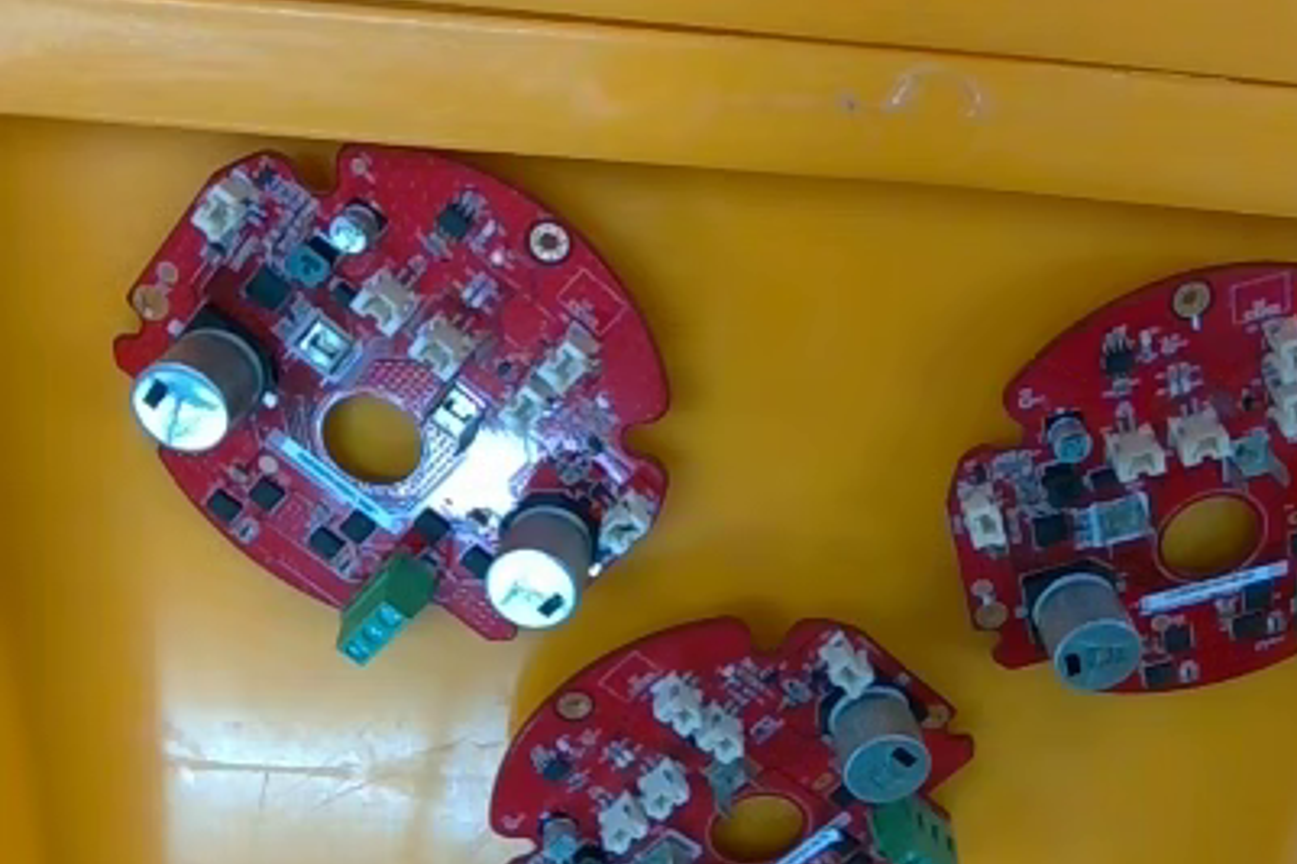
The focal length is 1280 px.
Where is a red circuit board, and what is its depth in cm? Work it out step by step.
Pixel: (467, 286)
Edge pixels: (206, 189), (517, 500)
Span in the image = √((517 − 206)² + (500 − 189)²) = 440 px
Physical span ≈ 7.1 cm
Depth = focal length × physical span ÷ span in the image = 1280 × 7.1 ÷ 440 = 20.7 cm
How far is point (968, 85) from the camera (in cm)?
14.5
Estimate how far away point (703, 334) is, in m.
0.222
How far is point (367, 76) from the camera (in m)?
0.142
